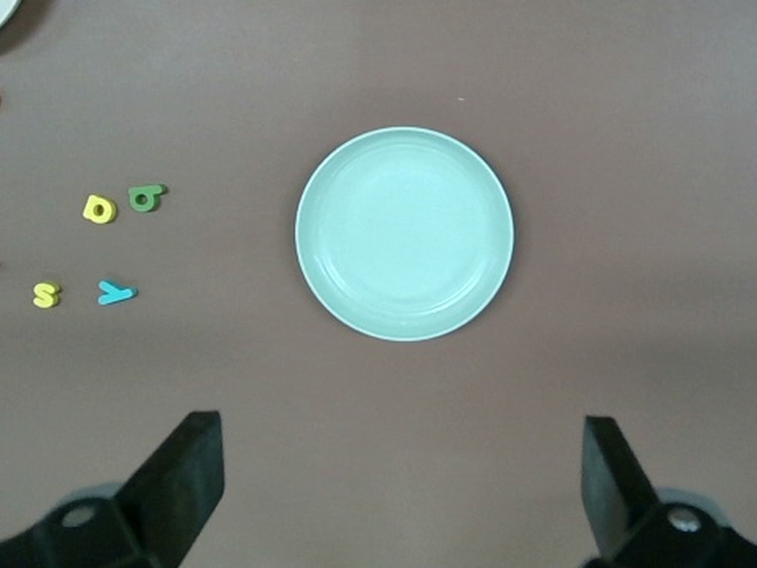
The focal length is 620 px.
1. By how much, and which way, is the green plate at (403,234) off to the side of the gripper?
Left by 2.7 centimeters.
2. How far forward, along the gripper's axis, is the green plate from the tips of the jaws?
~41.7 centimeters.
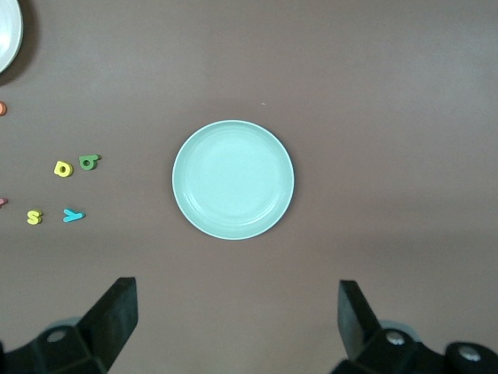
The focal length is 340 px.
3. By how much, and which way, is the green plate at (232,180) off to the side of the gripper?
Left by 3.8 centimeters.
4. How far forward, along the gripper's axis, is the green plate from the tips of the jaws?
~41.8 centimeters.
